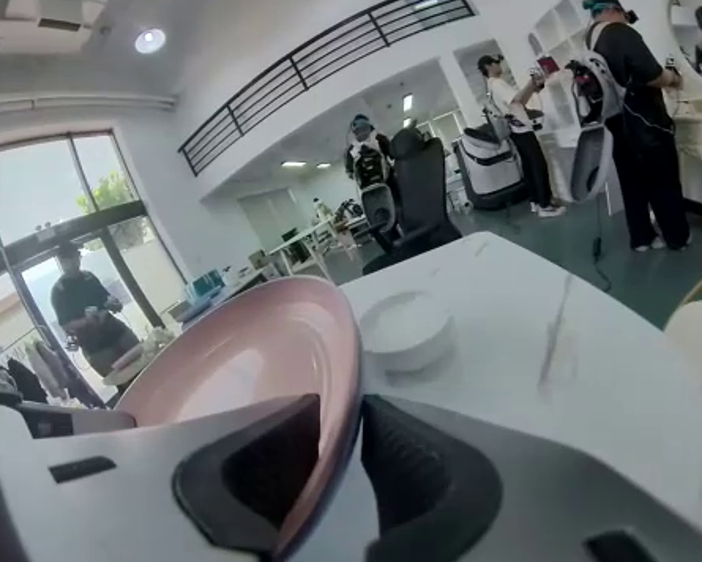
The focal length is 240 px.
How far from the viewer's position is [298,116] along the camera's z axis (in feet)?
11.294

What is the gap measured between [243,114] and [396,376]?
202.49 inches

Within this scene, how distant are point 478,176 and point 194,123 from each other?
544.4cm

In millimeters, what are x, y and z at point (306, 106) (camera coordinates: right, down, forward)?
(-697, -2853, 3353)

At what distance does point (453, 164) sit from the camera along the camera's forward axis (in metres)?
3.778

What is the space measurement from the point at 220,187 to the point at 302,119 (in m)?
2.298

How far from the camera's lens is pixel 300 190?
21.239ft

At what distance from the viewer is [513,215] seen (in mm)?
2380

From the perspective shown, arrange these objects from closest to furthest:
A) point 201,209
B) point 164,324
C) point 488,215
point 488,215, point 164,324, point 201,209

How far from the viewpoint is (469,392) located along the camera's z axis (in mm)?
168

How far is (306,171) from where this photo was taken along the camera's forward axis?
242.63 inches

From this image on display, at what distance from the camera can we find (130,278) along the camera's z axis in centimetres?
303.6

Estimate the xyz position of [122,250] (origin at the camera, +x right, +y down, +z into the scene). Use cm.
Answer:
(-381.8, -53.7, 301.6)

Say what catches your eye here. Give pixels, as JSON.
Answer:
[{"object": "pink plate", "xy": [242, 357]}]

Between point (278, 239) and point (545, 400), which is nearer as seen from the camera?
point (545, 400)

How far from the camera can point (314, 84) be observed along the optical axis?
10.417 ft

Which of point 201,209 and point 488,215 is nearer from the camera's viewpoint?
point 488,215

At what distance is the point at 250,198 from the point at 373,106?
3927 millimetres
